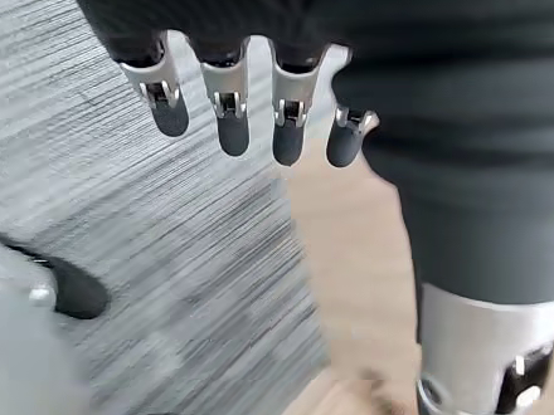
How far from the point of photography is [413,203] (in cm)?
6.7

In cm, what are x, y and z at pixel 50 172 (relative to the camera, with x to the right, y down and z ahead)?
(-31.9, -4.8, 55.9)

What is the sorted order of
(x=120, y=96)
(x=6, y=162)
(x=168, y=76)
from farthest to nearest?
(x=120, y=96) > (x=6, y=162) > (x=168, y=76)

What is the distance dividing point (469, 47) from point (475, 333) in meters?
0.046

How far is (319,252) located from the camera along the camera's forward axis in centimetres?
70.2

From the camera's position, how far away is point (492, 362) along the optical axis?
0.071 metres

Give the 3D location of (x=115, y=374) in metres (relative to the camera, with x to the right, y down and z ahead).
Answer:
(-0.244, 0.251, 0.562)

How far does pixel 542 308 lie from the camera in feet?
0.208

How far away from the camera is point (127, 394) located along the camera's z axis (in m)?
0.566

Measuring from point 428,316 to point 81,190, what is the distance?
0.593 metres

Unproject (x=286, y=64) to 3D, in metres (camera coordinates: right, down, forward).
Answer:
(0.003, -0.052, 0.155)

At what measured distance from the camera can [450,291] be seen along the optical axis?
6.8 cm

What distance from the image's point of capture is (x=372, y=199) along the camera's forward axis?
1.835 ft

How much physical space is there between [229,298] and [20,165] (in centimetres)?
36.9

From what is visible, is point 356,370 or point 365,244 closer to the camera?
point 365,244

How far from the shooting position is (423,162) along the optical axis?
61 mm

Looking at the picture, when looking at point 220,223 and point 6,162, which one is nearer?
point 6,162

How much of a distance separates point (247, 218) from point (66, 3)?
1.363 feet

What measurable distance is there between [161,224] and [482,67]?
61.8cm

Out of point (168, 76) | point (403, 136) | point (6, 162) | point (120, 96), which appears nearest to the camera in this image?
point (403, 136)

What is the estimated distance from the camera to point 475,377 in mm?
74

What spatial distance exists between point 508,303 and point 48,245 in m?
0.598

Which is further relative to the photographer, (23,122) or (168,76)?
(23,122)
